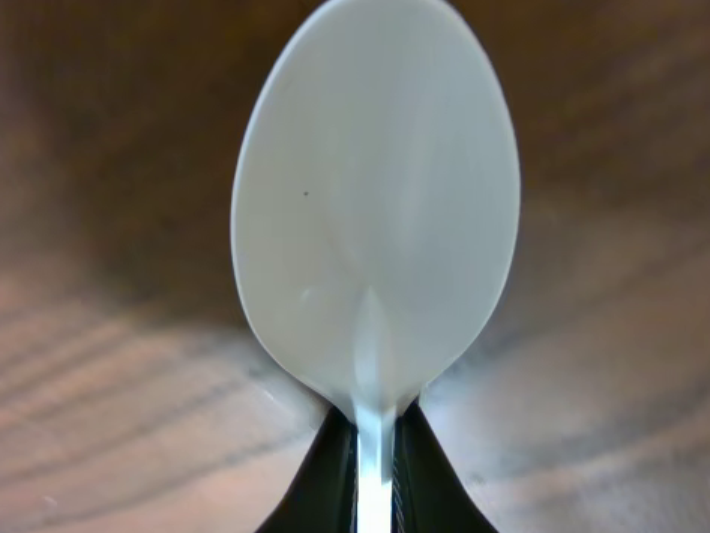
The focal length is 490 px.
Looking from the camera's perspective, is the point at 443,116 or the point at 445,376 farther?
the point at 445,376

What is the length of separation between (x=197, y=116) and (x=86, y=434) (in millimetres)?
70

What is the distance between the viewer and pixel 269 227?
0.237 feet

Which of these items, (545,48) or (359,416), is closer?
(545,48)

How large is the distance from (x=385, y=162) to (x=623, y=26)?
35 millimetres

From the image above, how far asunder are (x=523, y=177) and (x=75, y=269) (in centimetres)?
7.1

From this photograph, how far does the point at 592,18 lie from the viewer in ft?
0.197

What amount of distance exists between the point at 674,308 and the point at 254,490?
0.299 feet

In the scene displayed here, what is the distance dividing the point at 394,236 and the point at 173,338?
4.3 cm

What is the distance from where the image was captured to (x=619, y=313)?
83 mm

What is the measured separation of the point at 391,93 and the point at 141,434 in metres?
0.081

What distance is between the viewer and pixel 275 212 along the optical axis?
0.071 metres

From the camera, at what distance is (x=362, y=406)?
9.0cm

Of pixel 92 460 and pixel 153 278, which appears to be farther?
pixel 92 460

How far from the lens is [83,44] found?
61mm

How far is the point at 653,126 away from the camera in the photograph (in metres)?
0.067

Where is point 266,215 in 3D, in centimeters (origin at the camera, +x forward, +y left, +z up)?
(7.1, 1.3, 0.7)

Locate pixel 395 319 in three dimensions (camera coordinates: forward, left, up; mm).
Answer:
(81, -7, -9)

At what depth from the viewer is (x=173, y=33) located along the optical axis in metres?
0.061

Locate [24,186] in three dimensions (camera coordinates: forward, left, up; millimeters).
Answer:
(71, 48, 12)

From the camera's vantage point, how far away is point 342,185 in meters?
0.069
